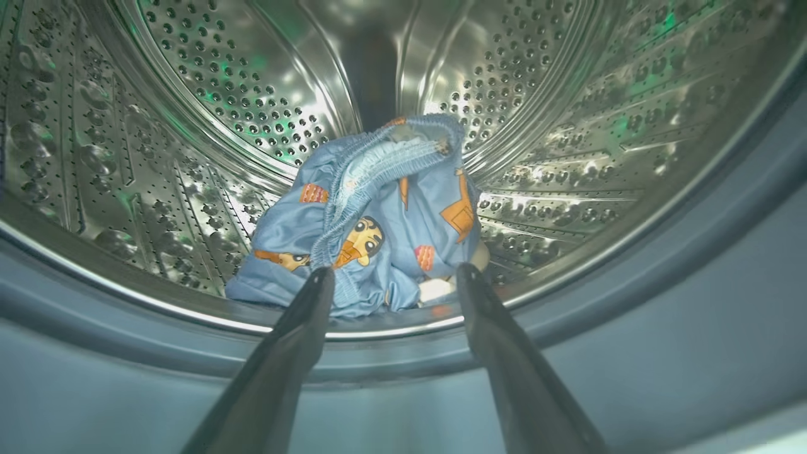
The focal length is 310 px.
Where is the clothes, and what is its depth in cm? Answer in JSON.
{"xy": [371, 214], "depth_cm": 20.0}
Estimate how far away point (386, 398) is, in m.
0.142
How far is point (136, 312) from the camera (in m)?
0.131
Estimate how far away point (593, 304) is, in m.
0.130
